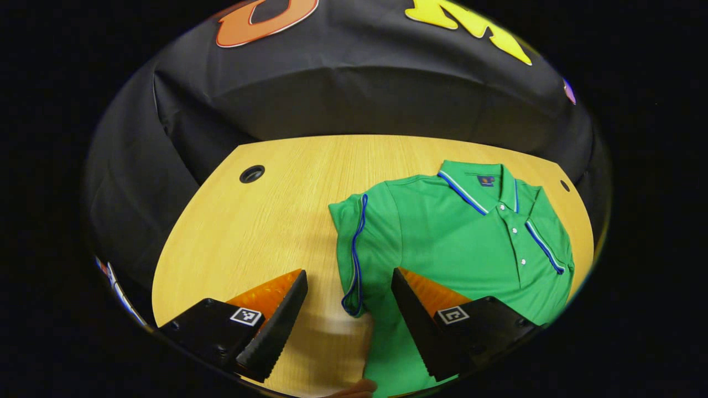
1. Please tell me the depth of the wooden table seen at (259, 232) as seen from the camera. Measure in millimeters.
Roughly 201 mm.
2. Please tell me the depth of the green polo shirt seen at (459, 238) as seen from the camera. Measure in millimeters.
Roughly 176 mm.
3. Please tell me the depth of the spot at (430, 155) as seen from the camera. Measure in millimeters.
Roughly 305 mm.
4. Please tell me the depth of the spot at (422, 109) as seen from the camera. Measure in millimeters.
Roughly 295 mm.
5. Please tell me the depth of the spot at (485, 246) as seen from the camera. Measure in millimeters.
Roughly 162 mm.
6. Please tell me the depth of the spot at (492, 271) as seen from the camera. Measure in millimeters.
Roughly 139 mm.
